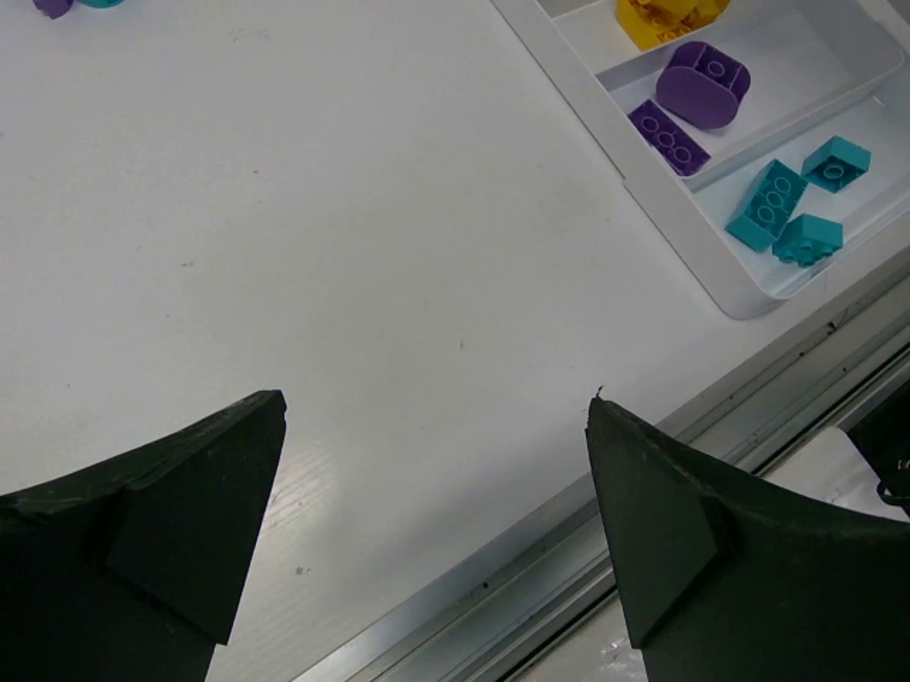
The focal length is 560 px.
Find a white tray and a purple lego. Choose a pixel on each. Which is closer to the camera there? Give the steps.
White tray: at (829, 71), depth ≈ 47.9 cm
Purple lego: at (703, 85), depth ≈ 40.0 cm
Comparison: 40.0 < 47.9
Answer: purple lego
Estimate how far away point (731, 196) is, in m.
0.423
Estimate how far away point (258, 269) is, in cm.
34.9
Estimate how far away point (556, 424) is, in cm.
35.2
